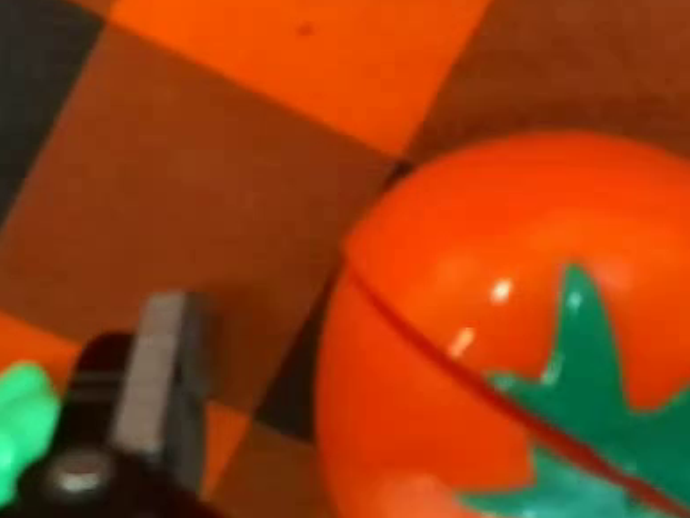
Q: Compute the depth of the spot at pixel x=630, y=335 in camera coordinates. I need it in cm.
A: 14.6 cm
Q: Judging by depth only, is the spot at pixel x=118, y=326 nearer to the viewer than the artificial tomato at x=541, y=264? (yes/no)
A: No
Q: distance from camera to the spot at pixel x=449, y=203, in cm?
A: 15.0 cm
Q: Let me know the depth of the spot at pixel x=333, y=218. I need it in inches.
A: 6.8 in
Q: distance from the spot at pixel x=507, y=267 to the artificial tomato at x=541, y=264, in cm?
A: 0.4 cm
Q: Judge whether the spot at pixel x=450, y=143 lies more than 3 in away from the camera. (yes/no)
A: Yes
